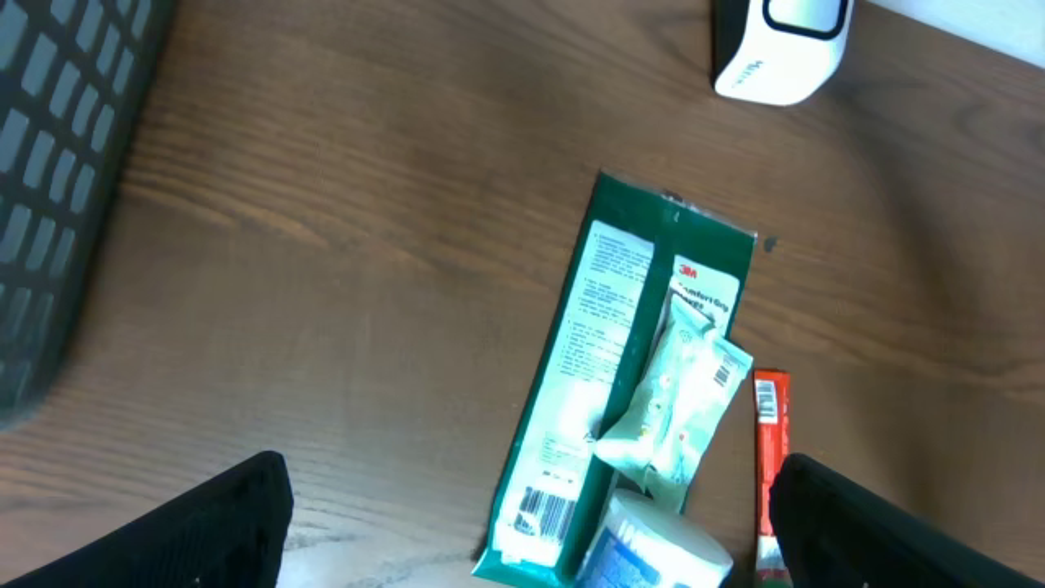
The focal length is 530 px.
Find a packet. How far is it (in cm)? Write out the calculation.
Location: (655, 443)
Edge pixels: (635, 482), (712, 322)
Size in the image = sqrt((712 - 635)^2 + (482 - 322)^2) = 178 px
Actual size ≈ 12.9 cm
Depth = focal length * actual size / size in the image = 530 * 12.9 / 178 = 38.4 cm
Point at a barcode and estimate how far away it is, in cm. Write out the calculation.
Location: (546, 508)
Edge pixels: (520, 507), (568, 523)
Size in the image = sqrt((568 - 520)^2 + (523 - 507)^2) = 51 px
Actual size ≈ 3.5 cm
Depth = focal length * actual size / size in the image = 530 * 3.5 / 51 = 36.4 cm
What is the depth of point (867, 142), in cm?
48.4
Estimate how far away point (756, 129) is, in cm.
45.7
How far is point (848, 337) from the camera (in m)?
0.449
